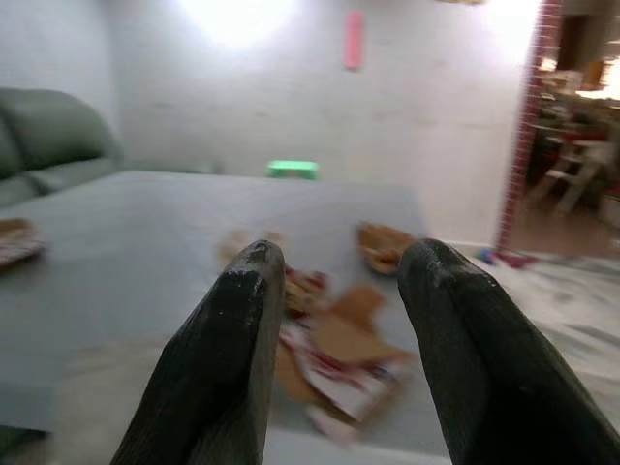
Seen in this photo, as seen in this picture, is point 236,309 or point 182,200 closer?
point 236,309

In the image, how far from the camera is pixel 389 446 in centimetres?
25.1

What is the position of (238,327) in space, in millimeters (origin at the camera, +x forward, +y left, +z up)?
(63, 11, -16)

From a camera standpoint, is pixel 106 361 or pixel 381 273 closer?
pixel 106 361

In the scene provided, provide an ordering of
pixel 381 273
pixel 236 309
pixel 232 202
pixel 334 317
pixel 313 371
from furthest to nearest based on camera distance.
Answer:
pixel 232 202 > pixel 381 273 > pixel 334 317 > pixel 313 371 > pixel 236 309

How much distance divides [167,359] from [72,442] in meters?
0.274

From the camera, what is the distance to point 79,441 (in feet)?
0.865

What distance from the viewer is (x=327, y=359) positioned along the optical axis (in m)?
0.309

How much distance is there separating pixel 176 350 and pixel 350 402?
0.234m

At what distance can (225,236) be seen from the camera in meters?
0.665

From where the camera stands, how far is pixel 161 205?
81.5 centimetres

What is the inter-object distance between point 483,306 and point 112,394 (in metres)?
0.302

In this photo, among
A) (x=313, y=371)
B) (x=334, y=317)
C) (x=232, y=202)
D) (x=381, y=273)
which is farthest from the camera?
(x=232, y=202)

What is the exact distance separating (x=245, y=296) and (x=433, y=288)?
37 millimetres

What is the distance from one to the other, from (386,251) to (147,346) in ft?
0.980

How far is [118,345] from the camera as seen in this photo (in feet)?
1.119

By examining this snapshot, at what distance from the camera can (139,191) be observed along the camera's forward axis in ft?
2.930

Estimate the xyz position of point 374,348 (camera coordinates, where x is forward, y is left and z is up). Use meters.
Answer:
(0.330, -0.054, -0.100)

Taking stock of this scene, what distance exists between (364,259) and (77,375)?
35.8cm

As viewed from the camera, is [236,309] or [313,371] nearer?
[236,309]

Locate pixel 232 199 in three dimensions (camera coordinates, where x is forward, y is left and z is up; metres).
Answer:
(0.861, 0.169, 0.065)

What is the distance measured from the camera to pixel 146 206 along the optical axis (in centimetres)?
80.8

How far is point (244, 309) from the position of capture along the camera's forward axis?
66mm
